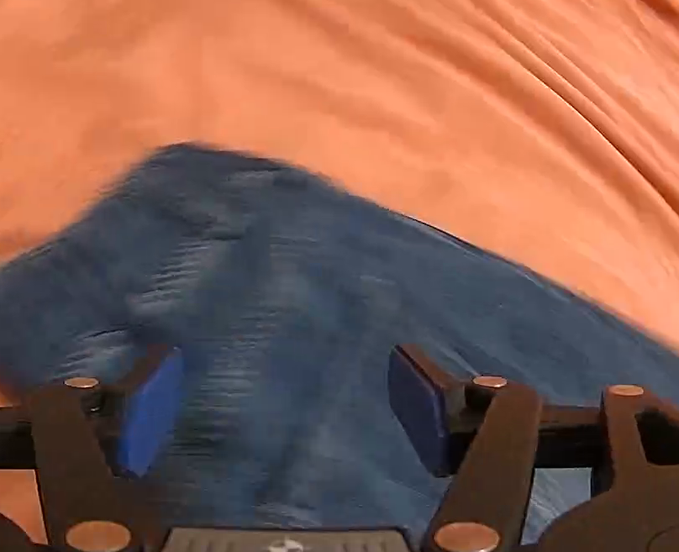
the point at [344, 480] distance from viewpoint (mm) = 235
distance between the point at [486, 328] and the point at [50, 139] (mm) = 242
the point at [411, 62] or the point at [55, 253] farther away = point at [411, 62]
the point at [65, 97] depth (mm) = 312
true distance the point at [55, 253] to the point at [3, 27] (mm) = 176
